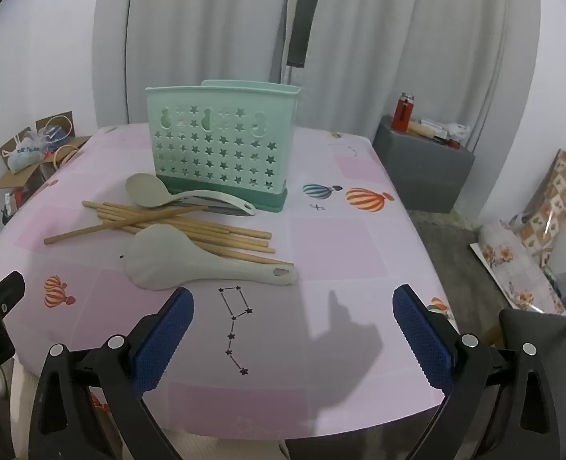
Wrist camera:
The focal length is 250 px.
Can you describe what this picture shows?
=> A gripper with blue-padded fingers looks over a table with a pale patterned cover, holding a mint-green perforated basket, a ladle, a flat paddle and several wooden chopstick-like sticks, with curtains and some clutter behind.
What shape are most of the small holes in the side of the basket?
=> Most of the small holes are star-shaped.
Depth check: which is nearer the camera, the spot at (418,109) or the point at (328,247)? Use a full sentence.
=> The nearer to the camera, of the spot at (418,109) and the point at (328,247), is the point at (328,247).
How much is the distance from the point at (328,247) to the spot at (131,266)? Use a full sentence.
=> The vector from the point at (328,247) to the spot at (131,266) has a length of 0.202m.
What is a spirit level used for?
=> A spirit level is used to check whether a surface is perfectly horizontal or vertical.
